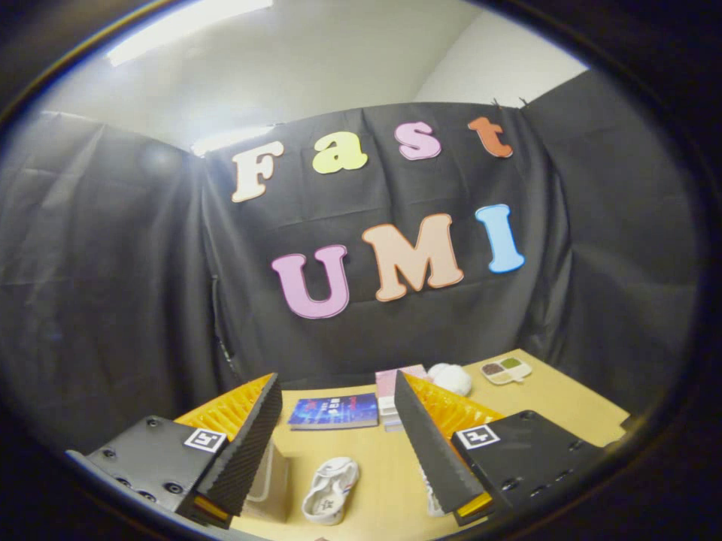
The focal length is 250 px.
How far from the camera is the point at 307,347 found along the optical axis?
0.958 meters

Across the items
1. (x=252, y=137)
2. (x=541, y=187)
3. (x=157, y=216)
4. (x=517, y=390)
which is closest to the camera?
(x=517, y=390)

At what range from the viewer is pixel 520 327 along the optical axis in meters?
0.870

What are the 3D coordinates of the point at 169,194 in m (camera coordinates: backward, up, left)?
(-0.787, 0.398, 0.822)

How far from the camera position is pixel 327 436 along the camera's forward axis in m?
0.523

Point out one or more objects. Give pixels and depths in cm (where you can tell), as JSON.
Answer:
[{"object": "white shoe", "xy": [329, 491]}, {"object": "wooden table", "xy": [556, 406]}, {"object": "small dish", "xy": [506, 370], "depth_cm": 66.4}, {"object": "clear storage box", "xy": [268, 477]}, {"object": "blue book", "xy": [335, 412], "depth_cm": 60.0}]

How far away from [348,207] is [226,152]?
75.5cm

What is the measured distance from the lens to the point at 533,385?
54.1cm

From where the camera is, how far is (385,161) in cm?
96.9

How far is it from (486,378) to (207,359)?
42.97 inches

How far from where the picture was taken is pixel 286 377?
95.4 centimetres

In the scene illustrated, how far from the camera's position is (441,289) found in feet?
3.079

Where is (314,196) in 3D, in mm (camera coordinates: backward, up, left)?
(-973, 355, 188)

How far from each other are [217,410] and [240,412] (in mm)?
11

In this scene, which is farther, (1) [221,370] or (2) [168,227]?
(1) [221,370]

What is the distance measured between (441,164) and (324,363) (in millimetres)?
1103

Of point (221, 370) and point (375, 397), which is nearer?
point (375, 397)

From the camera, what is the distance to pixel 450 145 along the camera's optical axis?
95.8 centimetres
